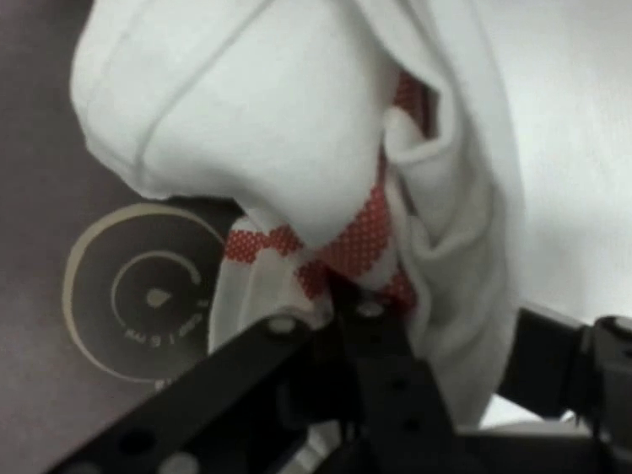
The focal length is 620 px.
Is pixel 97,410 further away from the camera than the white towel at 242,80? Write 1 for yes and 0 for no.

1

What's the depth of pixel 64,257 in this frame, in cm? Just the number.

18.9

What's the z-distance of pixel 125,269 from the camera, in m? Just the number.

0.194

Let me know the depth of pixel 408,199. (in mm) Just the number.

135

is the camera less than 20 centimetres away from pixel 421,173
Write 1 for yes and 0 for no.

1

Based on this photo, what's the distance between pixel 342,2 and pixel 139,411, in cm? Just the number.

8.6

